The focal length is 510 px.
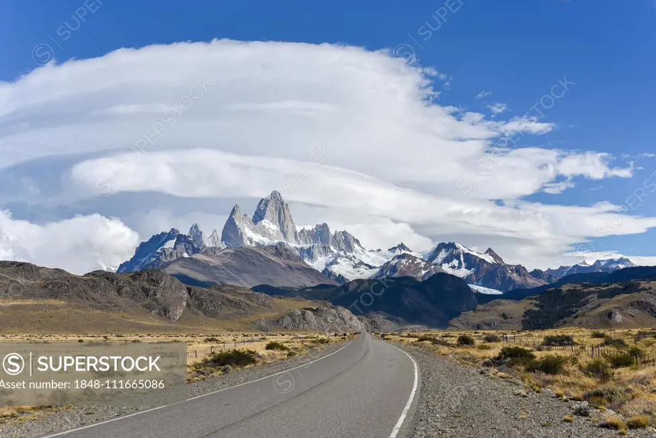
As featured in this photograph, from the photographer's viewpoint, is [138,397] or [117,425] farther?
[138,397]

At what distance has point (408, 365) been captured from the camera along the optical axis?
33.4 meters

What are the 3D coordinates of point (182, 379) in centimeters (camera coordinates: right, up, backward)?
(-720, -799, -2539)

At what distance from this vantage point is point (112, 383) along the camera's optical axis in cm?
2388

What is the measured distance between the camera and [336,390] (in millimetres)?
20243

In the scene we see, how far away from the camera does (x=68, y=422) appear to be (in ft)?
47.8

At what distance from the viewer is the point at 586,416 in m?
15.4

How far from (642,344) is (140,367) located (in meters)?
38.3

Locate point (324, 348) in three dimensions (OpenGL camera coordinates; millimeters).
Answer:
(-335, -14686, -57560)

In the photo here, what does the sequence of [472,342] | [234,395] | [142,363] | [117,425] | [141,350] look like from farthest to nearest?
[472,342] → [141,350] → [142,363] → [234,395] → [117,425]

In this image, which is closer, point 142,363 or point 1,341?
point 142,363

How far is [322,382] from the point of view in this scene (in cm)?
2301

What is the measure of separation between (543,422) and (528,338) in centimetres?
6413

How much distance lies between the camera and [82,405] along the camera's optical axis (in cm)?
1807

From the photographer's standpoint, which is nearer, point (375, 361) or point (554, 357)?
point (554, 357)

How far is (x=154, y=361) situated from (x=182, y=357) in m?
3.97

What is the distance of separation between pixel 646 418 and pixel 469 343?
1942 inches

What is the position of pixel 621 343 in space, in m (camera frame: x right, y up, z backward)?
(25.15, -10.72, -43.54)

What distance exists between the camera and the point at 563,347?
160 ft

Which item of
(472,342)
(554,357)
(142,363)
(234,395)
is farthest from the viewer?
(472,342)

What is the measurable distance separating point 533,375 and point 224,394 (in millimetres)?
16933

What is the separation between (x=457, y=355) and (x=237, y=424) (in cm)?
3563

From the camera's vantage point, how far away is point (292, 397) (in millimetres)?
18182
